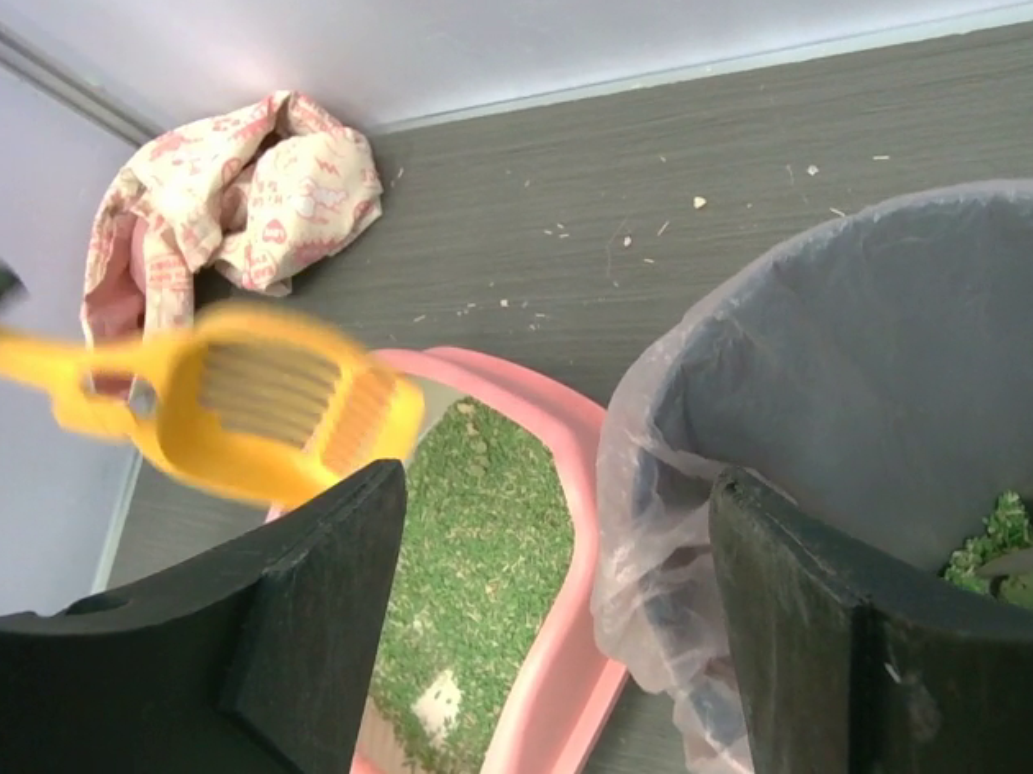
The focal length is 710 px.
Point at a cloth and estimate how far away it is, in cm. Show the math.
Location: (245, 195)
Edge pixels: (185, 125), (244, 287)
Size in the image = √((244 - 185)² + (287 - 125)²) = 172 px
Real size ≈ 18.0 cm
Distance = focal length × real size / size in the image = 710 × 18.0 / 172 = 74.3 cm
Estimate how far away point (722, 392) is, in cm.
28.6
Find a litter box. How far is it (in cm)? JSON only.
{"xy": [568, 684], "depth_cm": 39.6}
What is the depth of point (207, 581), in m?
0.082
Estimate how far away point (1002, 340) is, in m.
0.292
